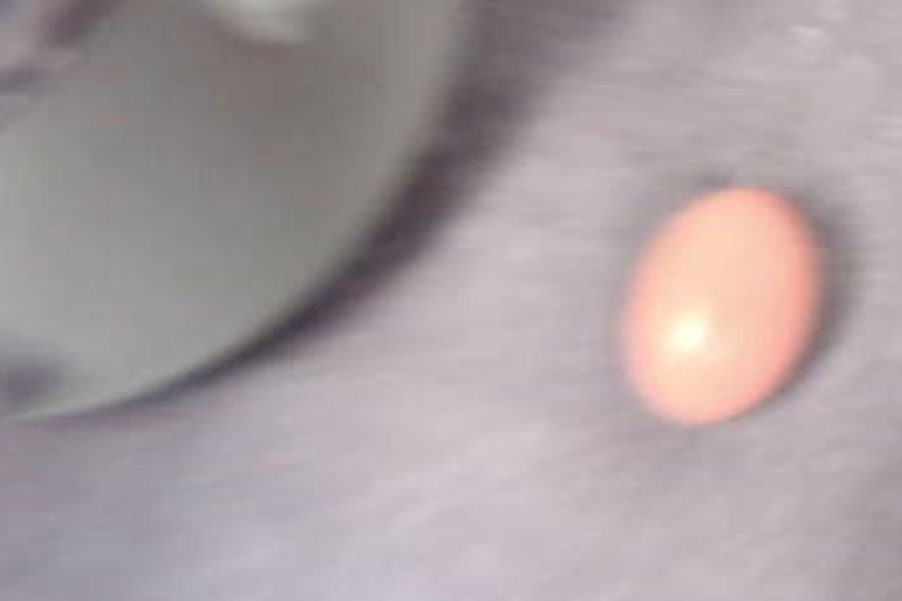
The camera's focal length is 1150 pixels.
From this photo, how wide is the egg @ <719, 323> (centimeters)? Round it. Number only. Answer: 5
